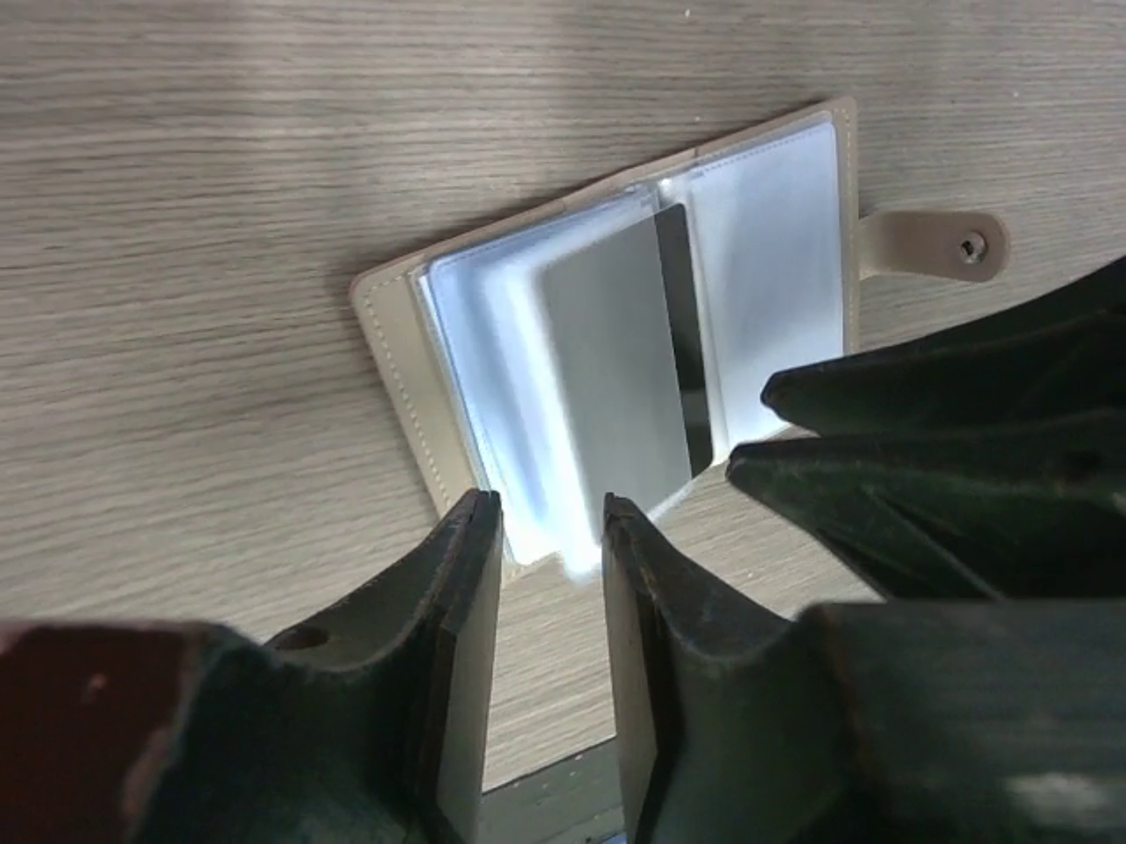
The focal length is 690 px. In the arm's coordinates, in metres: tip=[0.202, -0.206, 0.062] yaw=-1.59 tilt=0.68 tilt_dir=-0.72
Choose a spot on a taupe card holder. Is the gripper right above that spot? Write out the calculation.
Taupe card holder: pixel (581, 350)
Where the gripper would land: (467, 432)
Offset right in the picture ~ 0.028 m
Offset up in the picture ~ 0.024 m
Picture right, in the arm's axes = (cos(yaw), sin(yaw)) = (cos(-1.59), sin(-1.59)) = (-0.019, -1.000)
Picture up, in the arm's axes = (-sin(yaw), cos(yaw)) = (1.000, -0.019)
Move = offset right * picture right + offset up * picture up = 0.028 * (-0.019, -1.000) + 0.024 * (1.000, -0.019) = (0.023, -0.028) m
New position = tip + move = (0.202, -0.206) + (0.023, -0.028) = (0.225, -0.234) m
Distance to move = sqrt(0.023**2 + (-0.028)**2) = 0.036 m
Lined up (within 0.02 m)? 0.036 >= 0.02, so no
